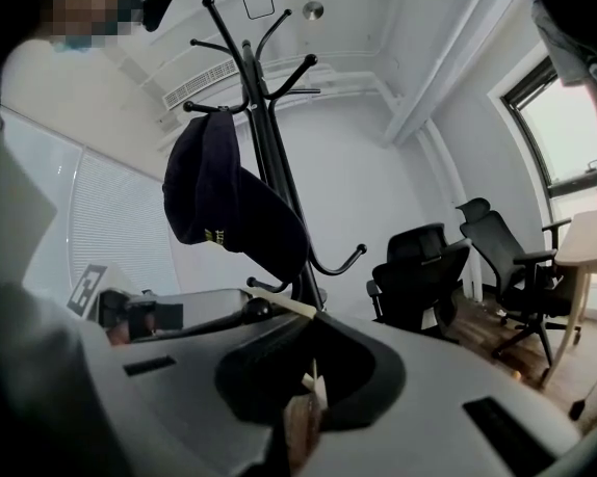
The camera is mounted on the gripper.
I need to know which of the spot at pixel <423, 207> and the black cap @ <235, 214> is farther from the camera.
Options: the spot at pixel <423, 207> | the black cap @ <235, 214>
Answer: the spot at pixel <423, 207>
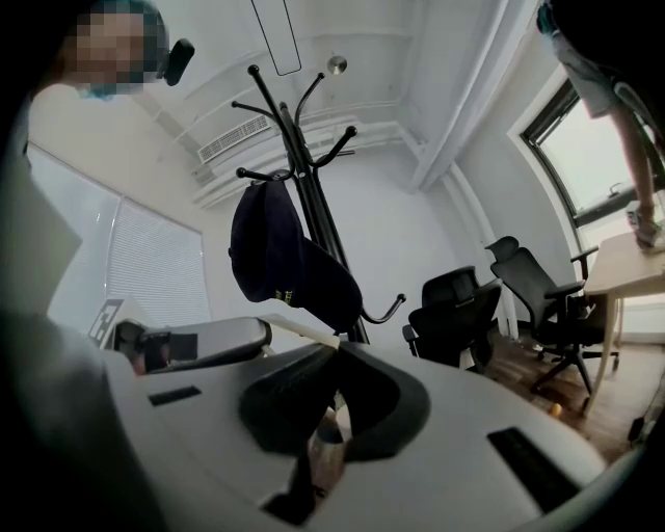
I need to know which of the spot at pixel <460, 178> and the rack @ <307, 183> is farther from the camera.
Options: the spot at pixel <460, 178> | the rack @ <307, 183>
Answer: the spot at pixel <460, 178>
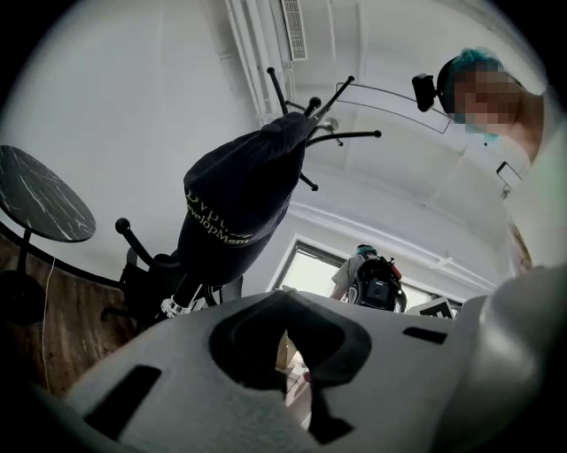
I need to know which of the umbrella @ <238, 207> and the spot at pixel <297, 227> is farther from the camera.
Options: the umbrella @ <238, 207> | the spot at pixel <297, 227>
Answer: the spot at pixel <297, 227>
